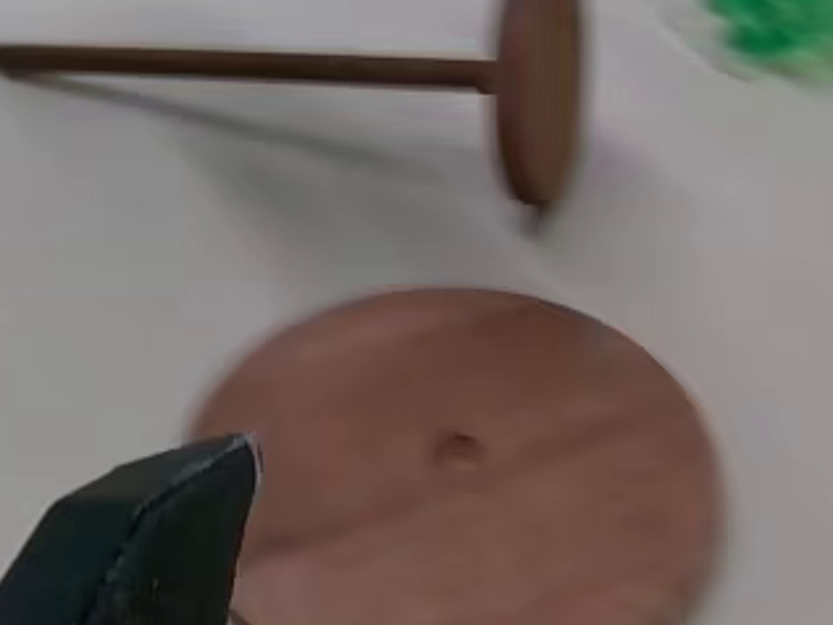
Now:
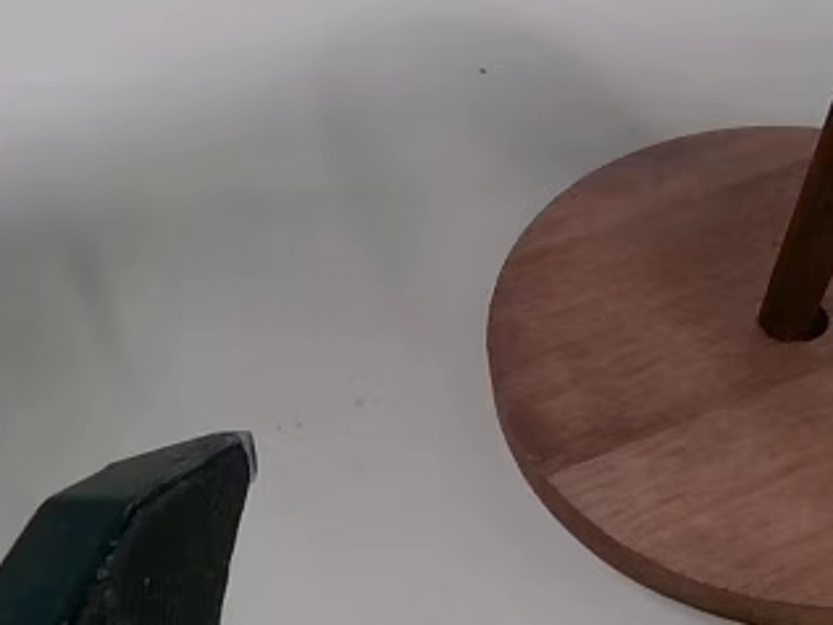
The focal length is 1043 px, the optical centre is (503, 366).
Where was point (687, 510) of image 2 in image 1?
[330, 610]
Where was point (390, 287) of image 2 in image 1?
[107, 412]
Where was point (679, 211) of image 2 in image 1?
[366, 355]
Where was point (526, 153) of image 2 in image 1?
[250, 299]
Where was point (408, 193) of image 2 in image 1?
[137, 329]
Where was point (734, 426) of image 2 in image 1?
[382, 539]
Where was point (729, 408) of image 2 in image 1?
[380, 523]
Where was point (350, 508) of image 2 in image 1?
hidden
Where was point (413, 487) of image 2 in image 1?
hidden
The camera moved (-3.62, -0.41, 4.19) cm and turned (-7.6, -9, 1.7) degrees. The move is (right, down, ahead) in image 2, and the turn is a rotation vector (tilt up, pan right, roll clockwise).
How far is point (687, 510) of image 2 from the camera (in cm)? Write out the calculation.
Match in image 1: (330, 610)
Lens distortion: small
With the camera's turn undone = (330, 610) rotated by (7.6, 9, -1.7) degrees = (503, 468)
Disparity in x = 503 - 687 = -184 px
Pixels from centre = 503 - 503 = 0 px
Depth = (focal length · move right - pixels from centre · move ahead) / disparity = (1043 · (-3.62) - 0 · 4.19) / (-184) = (-3775.66 - 0) / (-184) = -3775.66 / (-184) = 20.5 cm
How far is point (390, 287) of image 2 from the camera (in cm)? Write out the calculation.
Match in image 1: (107, 412)
Lens distortion: small
With the camera's turn undone = (107, 412) rotated by (7.6, 9, -1.7) degrees = (284, 283)
Disparity in x = 284 - 390 = -106 px
Pixels from centre = 284 - 503 = -219 px
Depth = (focal length · move right - pixels from centre · move ahead) / disparity = (1043 · (-3.62) - (-219) · 4.19) / (-106) = (-3775.66 - (-917.61)) / (-106) = -2858.05 / (-106) = 27.0 cm
